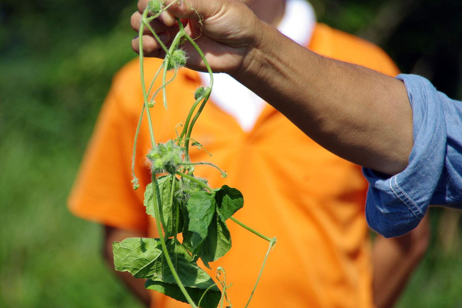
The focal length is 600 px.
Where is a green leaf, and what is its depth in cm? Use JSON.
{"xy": [156, 262], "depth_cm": 62.6}
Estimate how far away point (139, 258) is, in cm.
62.1
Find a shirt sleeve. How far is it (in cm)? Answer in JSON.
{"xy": [421, 169], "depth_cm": 70.6}
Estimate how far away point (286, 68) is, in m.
0.67
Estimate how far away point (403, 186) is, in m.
0.71
